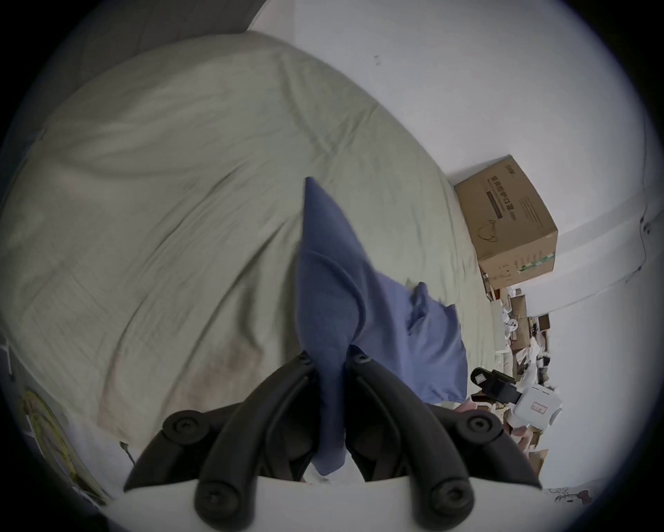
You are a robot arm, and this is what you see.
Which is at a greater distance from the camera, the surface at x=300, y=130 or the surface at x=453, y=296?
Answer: surface at x=453, y=296
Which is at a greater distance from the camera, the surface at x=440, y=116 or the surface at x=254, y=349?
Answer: surface at x=440, y=116
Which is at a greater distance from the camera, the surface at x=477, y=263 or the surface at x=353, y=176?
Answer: surface at x=477, y=263
